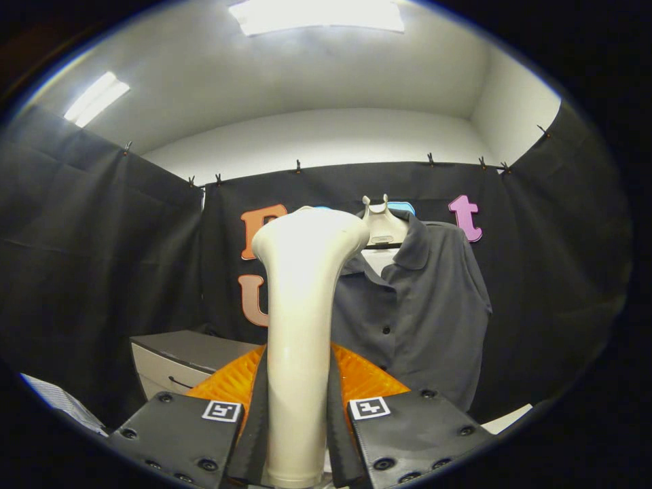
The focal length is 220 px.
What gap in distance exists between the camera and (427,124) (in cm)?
180.9

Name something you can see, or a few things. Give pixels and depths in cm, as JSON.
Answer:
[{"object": "shirt", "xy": [425, 305], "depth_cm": 39.8}, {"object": "garment steamer", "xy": [302, 319], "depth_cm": 10.8}]

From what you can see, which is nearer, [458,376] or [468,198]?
[458,376]

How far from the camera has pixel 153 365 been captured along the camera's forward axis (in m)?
0.415

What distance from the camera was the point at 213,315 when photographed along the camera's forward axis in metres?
1.170

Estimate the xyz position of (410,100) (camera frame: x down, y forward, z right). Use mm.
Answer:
(-1805, 1810, 999)

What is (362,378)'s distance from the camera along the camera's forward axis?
0.086 m

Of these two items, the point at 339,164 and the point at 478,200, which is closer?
the point at 478,200

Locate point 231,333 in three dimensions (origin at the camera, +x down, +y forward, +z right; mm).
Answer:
(613, 1138, -548)

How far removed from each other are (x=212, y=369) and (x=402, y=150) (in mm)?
2065

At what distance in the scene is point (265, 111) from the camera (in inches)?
78.31

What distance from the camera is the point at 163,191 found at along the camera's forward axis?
0.994 metres

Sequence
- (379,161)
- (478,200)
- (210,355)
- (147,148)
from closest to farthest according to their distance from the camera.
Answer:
1. (210,355)
2. (478,200)
3. (379,161)
4. (147,148)

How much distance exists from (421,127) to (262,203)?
182.1cm

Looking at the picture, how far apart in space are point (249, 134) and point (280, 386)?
2460mm

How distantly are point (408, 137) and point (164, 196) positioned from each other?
2043mm

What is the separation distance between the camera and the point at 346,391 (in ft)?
0.249

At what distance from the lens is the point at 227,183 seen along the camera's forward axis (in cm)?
138.4
